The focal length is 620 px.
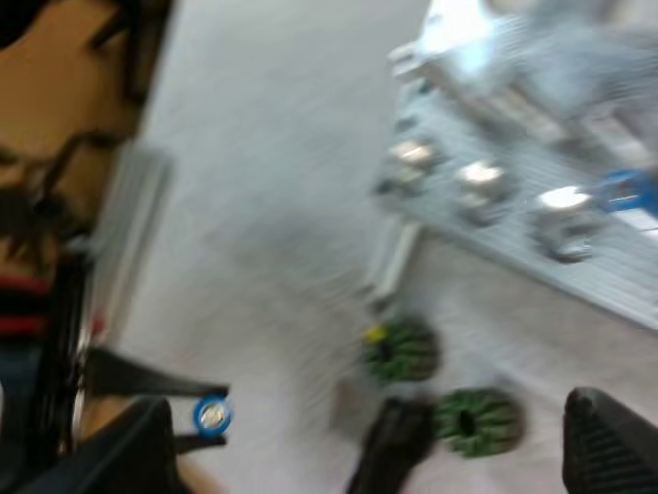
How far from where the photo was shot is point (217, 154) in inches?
23.77

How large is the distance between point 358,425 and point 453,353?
94 millimetres

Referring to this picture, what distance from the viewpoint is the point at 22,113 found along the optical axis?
1845mm

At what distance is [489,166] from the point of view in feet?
1.187

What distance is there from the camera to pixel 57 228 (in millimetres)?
1616

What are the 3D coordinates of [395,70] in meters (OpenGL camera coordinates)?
(0.045, 0.144, -0.483)

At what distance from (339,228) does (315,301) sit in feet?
0.202

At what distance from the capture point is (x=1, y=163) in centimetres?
169.1

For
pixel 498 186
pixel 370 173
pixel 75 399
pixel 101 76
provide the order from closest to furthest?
pixel 75 399 → pixel 498 186 → pixel 370 173 → pixel 101 76

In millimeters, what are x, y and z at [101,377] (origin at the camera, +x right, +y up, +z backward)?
(-115, -59, -309)

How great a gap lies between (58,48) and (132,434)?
202.7cm

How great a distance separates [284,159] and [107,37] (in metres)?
1.535

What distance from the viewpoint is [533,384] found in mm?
381

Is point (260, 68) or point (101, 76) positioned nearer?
point (260, 68)

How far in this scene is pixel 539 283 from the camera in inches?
15.26

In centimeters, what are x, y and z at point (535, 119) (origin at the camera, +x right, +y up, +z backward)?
(10.9, 7.6, -34.7)

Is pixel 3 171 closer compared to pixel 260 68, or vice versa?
pixel 260 68

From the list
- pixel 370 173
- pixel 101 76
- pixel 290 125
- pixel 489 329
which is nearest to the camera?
pixel 489 329

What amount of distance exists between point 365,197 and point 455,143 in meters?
0.119

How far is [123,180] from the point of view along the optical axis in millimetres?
662

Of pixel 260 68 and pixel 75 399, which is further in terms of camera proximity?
pixel 260 68

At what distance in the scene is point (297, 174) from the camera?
1.753 ft

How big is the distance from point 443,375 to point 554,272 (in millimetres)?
123
